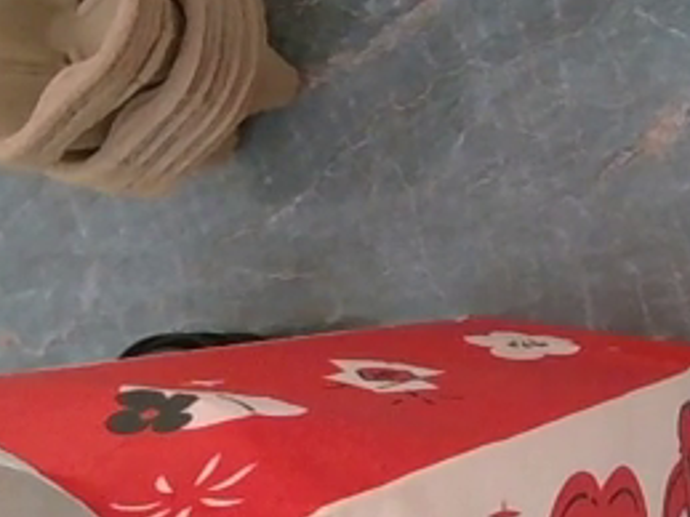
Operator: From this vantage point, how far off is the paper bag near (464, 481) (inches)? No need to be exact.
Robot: 7
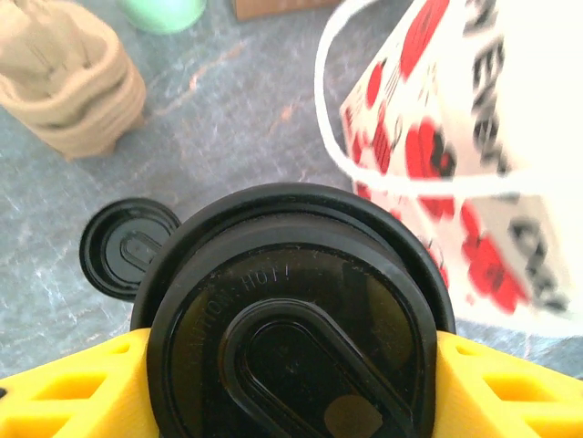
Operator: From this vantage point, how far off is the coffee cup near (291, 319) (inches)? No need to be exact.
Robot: 3
